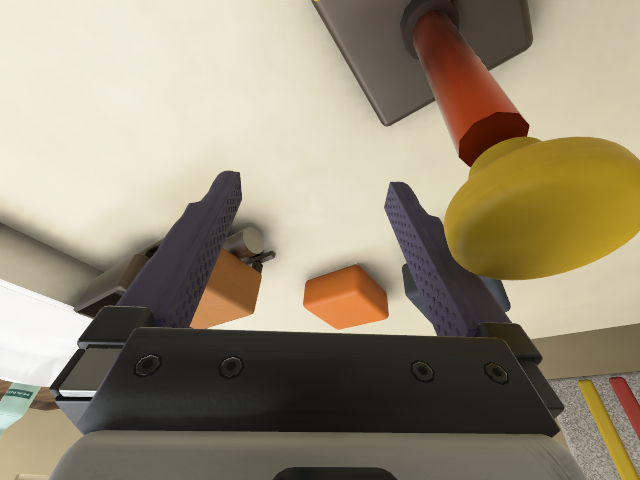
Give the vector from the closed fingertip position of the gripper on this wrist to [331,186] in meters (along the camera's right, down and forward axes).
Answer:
(0.015, -0.031, 0.159)

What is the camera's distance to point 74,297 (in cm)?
43.8

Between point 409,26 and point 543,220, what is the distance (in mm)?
161

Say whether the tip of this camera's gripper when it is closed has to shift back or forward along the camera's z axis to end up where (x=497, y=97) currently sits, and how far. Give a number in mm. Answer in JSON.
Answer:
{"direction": "back", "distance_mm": 67}

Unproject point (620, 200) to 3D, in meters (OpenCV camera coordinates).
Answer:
(0.064, -0.008, 0.063)

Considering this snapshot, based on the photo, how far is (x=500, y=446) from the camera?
48mm

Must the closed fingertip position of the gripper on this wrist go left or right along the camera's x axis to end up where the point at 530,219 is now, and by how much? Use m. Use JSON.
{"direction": "right", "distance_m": 0.051}

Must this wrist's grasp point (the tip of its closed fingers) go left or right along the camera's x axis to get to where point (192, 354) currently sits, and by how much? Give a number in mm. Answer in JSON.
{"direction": "left", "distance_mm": 22}

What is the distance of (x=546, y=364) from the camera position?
117.3 cm

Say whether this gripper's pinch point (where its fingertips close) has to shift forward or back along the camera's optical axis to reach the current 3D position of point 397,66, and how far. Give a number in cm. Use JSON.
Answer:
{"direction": "forward", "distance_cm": 4.3}

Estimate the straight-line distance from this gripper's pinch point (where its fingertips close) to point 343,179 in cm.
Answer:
15.8

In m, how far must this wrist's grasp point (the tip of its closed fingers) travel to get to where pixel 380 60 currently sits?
0.115

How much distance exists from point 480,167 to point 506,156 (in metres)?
0.021

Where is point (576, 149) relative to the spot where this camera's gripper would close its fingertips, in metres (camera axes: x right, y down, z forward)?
(0.055, 0.009, -0.105)

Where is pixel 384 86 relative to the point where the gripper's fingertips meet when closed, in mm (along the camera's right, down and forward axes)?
(51, -86, 54)

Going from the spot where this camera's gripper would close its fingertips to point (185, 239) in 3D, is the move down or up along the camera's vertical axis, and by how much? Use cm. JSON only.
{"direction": "down", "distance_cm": 2.8}

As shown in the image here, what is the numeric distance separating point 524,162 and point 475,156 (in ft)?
0.149

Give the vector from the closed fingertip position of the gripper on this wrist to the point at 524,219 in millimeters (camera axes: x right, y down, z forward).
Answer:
(50, 23, -97)

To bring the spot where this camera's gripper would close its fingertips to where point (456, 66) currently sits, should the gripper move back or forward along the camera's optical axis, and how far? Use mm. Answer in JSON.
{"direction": "back", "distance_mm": 46}

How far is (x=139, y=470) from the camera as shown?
41mm
